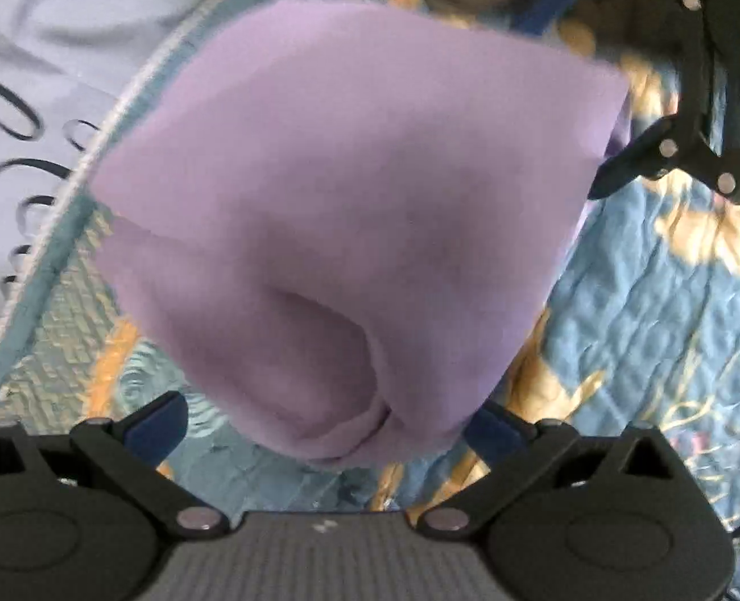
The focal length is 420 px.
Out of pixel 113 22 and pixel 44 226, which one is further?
pixel 44 226

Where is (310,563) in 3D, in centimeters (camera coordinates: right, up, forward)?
(-0.8, -3.8, 5.2)

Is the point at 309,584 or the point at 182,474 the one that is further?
the point at 182,474

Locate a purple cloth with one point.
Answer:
[342,193]

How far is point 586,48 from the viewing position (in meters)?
0.215

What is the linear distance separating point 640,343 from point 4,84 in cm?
47.4

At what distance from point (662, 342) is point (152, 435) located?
0.661 ft

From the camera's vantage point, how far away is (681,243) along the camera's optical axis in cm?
16.7

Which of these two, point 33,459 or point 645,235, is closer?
point 33,459

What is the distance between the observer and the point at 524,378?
0.575 feet

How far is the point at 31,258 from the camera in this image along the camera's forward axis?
1.015 feet

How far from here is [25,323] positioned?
31.8cm

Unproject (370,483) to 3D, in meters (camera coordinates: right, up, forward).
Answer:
(0.001, -0.085, 0.186)

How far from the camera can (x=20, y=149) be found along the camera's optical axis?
0.259 m

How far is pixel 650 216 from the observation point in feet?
0.576

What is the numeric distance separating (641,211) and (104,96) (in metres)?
0.407

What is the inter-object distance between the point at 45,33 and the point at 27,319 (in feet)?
0.905

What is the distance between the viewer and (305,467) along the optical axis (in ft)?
0.648

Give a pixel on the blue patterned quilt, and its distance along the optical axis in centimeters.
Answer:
[654,351], 15.8 centimeters
